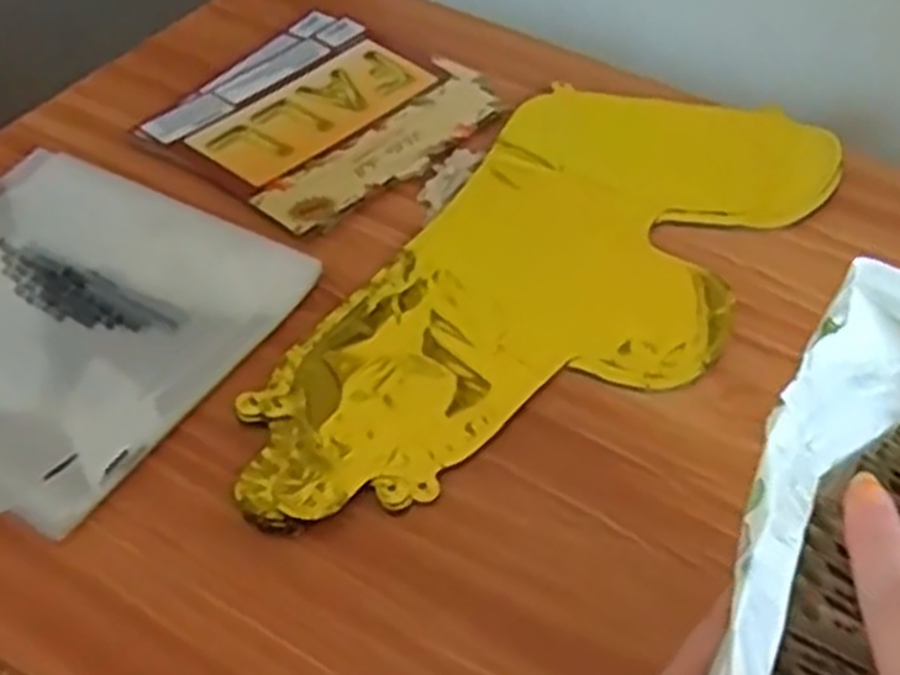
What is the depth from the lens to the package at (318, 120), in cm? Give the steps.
Edges: (140, 131), (500, 107)
Actual size across the view: about 24.8 cm
Size in the image = sqrt((500 - 140)^2 + (131 - 107)^2) = 361 px
Focal length: about 990 px
Distance from the camera = focal length * actual size / size in the image = 990 * 24.8 / 361 = 68.0 cm
